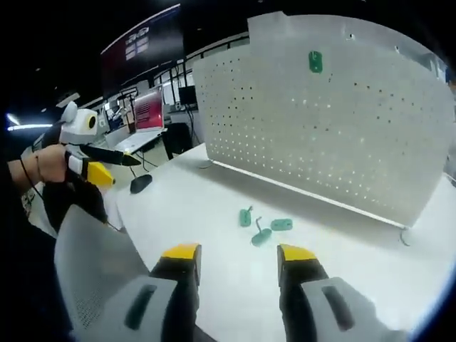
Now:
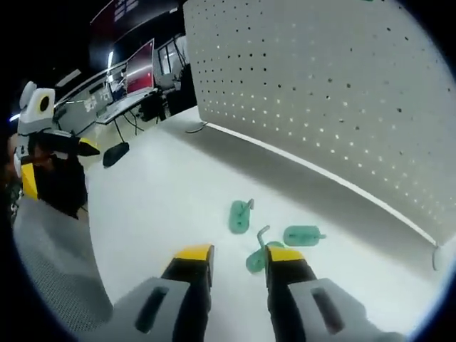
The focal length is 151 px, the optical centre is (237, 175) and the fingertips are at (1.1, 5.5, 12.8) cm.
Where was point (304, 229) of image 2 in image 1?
[283, 220]
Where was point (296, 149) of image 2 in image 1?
[283, 178]
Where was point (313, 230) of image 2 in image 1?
[288, 220]
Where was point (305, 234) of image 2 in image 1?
[283, 223]
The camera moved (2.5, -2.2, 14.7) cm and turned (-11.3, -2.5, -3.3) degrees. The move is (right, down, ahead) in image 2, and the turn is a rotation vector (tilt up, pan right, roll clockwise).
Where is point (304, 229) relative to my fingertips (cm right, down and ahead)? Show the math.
Match in image 1: (283, 220)
Lens distortion: large, but it mostly cancels out here
Corrected for the turn = (283, 220) rotated by (11.3, 2.5, 3.3) degrees = (287, 192)
Parallax in y = 192 - 229 = -37 px
Pixels from centre = 192 - 175 = 17 px
Depth = (focal length · move down - pixels from centre · move ahead) / parallax = (151 · (-2.2) - 17 · 14.7) / (-37) = (-332.2 - 249.9) / (-37) = -582.1 / (-37) = 15.7 cm
Right of the camera ≈ 7.9 cm
Down from the camera ≈ 6.4 cm
From the fingertips = (right, down, depth) - fingertips = (7.9, 6.4, 15.7) - (1.1, 5.5, 12.8) = (6.8, 0.9, 2.9) cm
Between the fingers? no
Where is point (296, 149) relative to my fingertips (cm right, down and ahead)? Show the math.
Match in image 1: (283, 178)
Lens distortion: too large to triangulate
Depth by eye ≈ 24.5 cm
Right of the camera ≈ 10.3 cm
Down from the camera ≈ -4.5 cm
From the fingertips = (right, down, depth) - fingertips = (10.3, -4.5, 24.5) - (1.1, 5.5, 12.8) = (9.2, -10.0, 11.7) cm
Between the fingers? no
